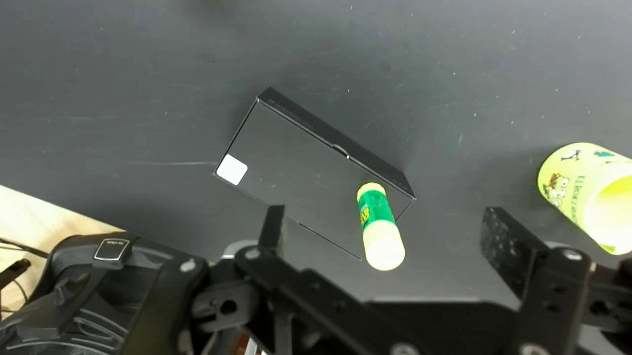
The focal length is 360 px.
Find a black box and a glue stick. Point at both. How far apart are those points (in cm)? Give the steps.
Black box: at (293, 161), depth ≈ 37.9 cm
Glue stick: at (385, 250), depth ≈ 27.9 cm
Offset across the image ≈ 10.7 cm
Depth offset = 37.9 − 27.9 = 10.0 cm
Straight-line distance = √(offset across the image² + depth offset²) = √(10.7² + 10.0²) = 14.6 cm
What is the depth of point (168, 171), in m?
0.477
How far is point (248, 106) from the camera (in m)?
0.438
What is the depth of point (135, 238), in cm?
90.5
